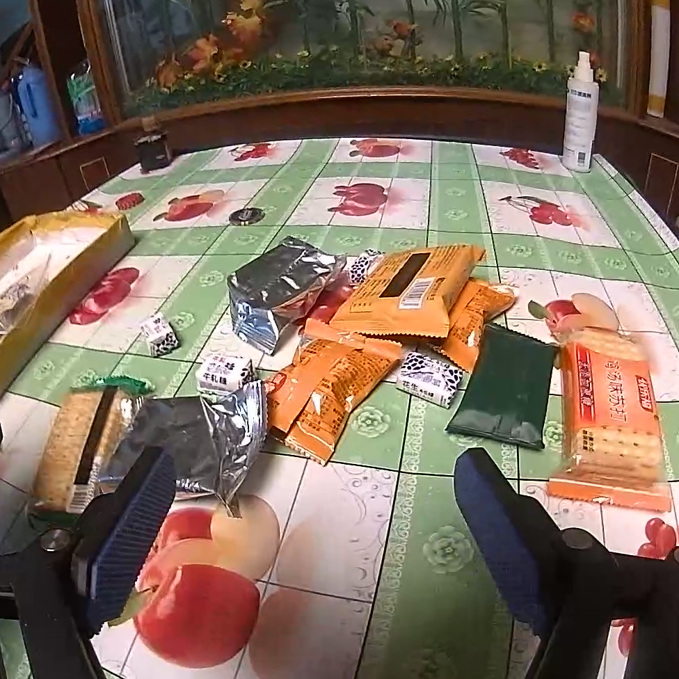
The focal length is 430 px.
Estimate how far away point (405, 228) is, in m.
0.386
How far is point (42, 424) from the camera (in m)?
0.246
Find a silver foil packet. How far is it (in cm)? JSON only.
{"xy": [272, 289], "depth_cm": 28.9}
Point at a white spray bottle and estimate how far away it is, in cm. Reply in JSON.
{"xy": [581, 113], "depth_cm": 43.2}
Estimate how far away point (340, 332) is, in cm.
26.0
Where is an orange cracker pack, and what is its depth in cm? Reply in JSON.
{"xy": [612, 453], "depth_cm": 16.5}
